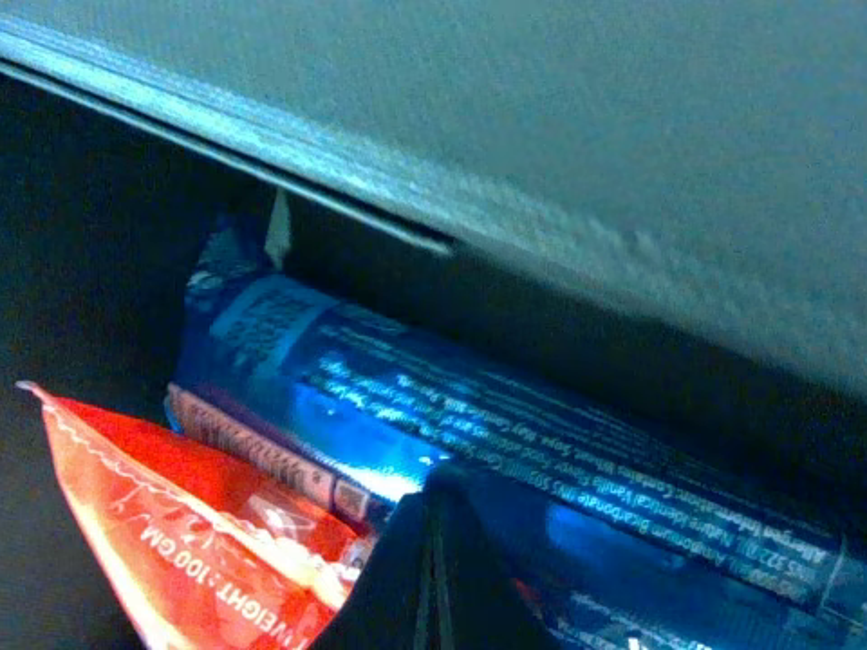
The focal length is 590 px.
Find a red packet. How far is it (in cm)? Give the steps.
Position in the image: (219, 549)
Edges: (132, 617), (204, 446)
Span in the image = sqrt((204 - 132)^2 + (617 - 446)^2) = 186 px
Physical span ≈ 2.9 cm
Distance from the camera = focal length * physical span / span in the image = 590 * 2.9 / 186 = 9.2 cm
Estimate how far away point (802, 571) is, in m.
0.081
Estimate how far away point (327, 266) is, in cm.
14.1
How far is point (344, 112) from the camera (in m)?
0.067
